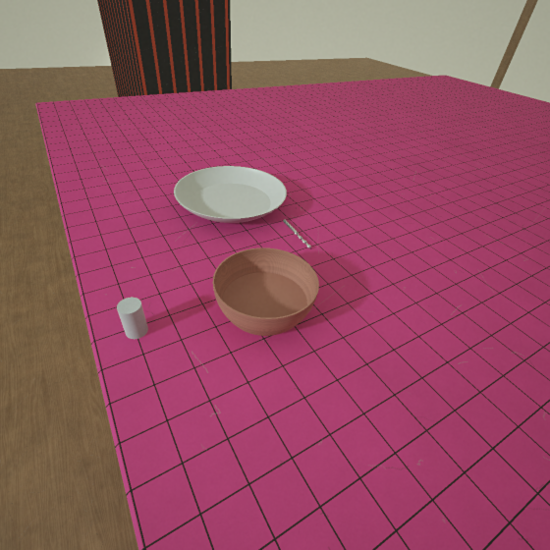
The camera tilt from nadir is 49°.
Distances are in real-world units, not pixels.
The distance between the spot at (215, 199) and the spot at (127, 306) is 20cm.
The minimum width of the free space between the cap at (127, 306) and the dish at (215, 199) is 13cm.
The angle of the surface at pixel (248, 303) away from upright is 90°.
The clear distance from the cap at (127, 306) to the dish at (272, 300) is 5cm.
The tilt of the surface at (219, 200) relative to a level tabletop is 0°.
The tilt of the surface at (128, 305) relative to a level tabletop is 0°.
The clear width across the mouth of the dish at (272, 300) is 8cm.
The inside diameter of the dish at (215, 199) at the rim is 12cm.
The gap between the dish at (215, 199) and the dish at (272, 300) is 6cm.
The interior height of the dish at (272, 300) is 2cm.
